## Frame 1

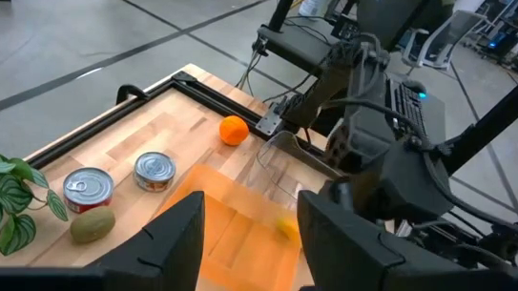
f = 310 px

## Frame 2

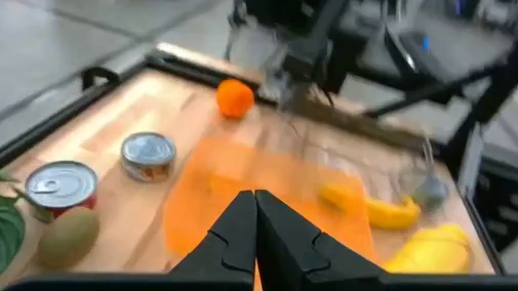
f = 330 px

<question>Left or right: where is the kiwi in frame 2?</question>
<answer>Left</answer>
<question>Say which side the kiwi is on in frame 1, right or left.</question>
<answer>Left</answer>
